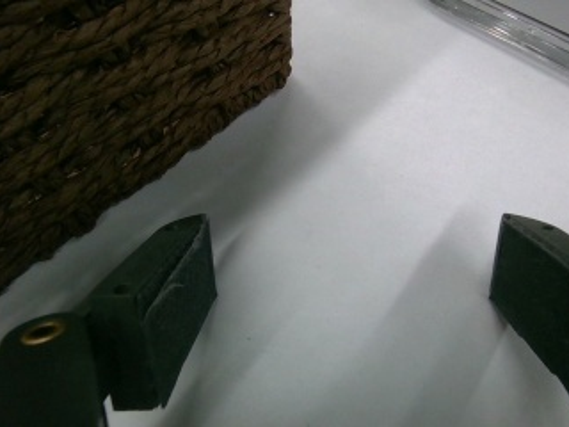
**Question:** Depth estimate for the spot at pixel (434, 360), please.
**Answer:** Somewhere near 3.6 in.

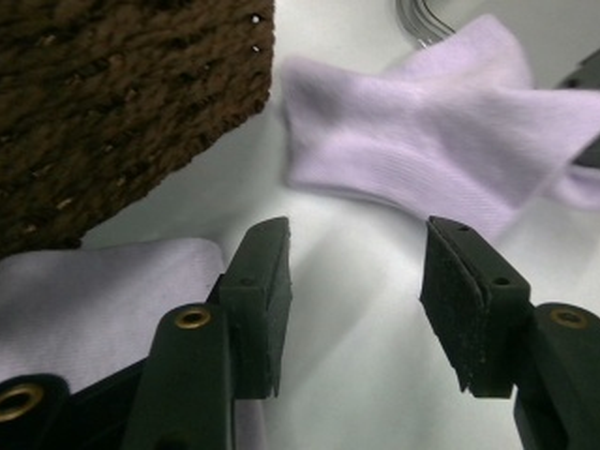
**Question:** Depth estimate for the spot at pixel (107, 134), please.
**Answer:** Somewhere near 4.1 in.

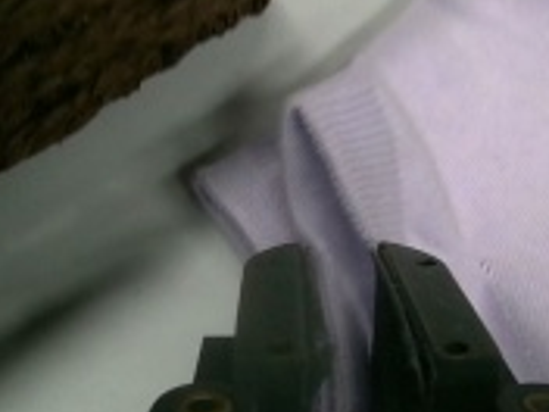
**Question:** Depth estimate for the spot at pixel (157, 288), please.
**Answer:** Somewhere near 4.7 in.

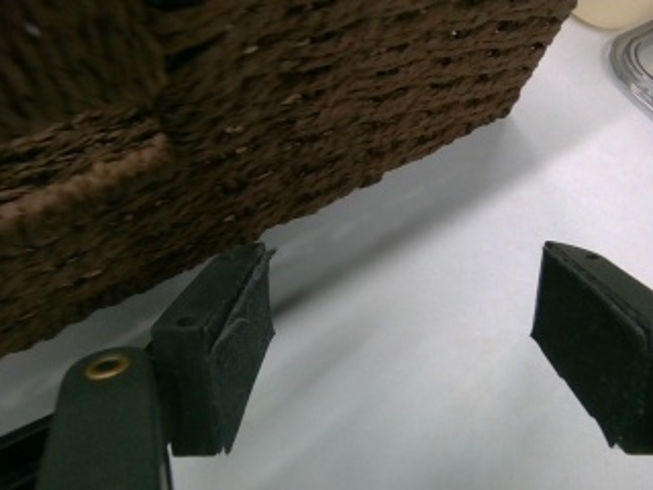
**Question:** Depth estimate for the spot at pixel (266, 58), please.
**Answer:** Somewhere near 3.8 in.

